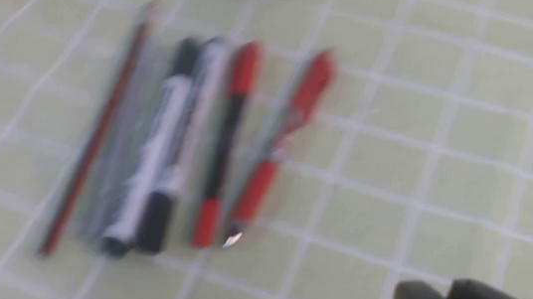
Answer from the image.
1. Could you tell me the width of the red cap @ x=249, y=61?
0.016m
2. The red cap @ x=249, y=61 — depth?
(A) 0.085m
(B) 0.753m
(C) 0.364m
(D) 0.176m
C
3. I'd like the distance from the camera to the red pen @ x=319, y=75.
(A) 0.359m
(B) 0.197m
(C) 0.654m
(D) 1.193m
A
